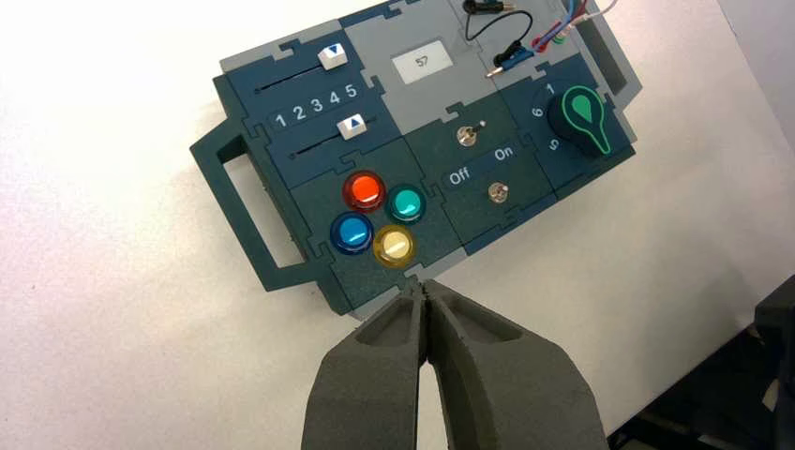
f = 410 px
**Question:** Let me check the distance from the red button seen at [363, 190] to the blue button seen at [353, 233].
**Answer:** about 3.3cm

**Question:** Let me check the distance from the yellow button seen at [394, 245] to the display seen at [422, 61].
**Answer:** about 16.0cm

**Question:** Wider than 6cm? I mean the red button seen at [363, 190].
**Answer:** nope

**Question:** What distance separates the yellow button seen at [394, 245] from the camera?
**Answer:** about 30.4cm

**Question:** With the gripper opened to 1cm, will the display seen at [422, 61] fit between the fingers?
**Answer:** nope

